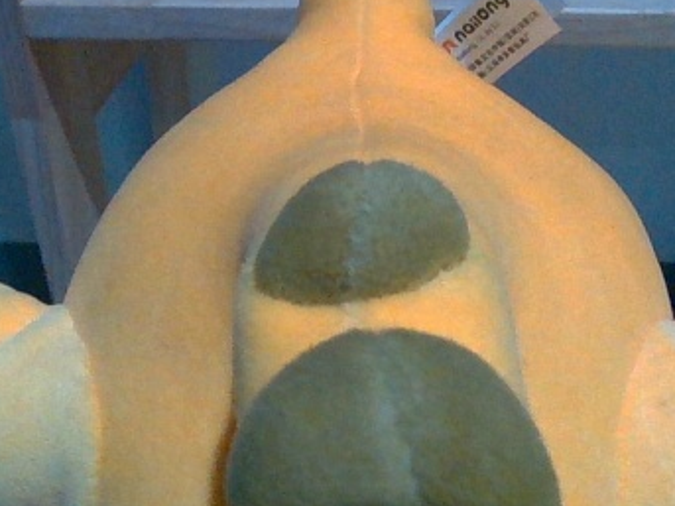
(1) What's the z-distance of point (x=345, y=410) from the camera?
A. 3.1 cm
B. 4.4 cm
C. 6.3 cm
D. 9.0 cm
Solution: C
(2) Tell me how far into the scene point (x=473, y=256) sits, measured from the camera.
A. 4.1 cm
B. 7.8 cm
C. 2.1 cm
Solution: B
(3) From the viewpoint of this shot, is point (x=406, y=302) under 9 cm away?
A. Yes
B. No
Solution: A
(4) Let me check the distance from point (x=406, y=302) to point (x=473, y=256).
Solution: 1.0 cm
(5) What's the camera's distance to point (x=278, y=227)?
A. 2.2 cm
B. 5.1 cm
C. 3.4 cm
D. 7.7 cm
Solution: D
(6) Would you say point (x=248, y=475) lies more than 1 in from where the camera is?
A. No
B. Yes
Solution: B
